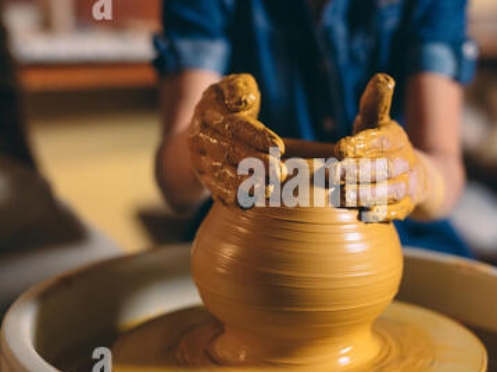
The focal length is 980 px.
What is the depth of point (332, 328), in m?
0.780
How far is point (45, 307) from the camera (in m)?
0.845
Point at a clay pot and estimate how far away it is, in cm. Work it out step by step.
Pixel: (295, 283)
Opposite edges: (192, 272), (394, 289)
Apparent span = sqrt((394 - 192)**2 + (289 - 272)**2) = 203 px
True span ~ 16.0 cm
Depth = focal length * true span / apparent span = 980 * 16.0 / 203 = 77.2 cm
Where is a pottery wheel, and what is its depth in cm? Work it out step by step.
Pixel: (390, 371)
Opposite edges: (113, 360), (485, 357)
Apparent span = sqrt((485 - 113)**2 + (360 - 357)**2) = 372 px
True span ~ 30.9 cm
Depth = focal length * true span / apparent span = 980 * 30.9 / 372 = 81.4 cm
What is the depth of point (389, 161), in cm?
76.9
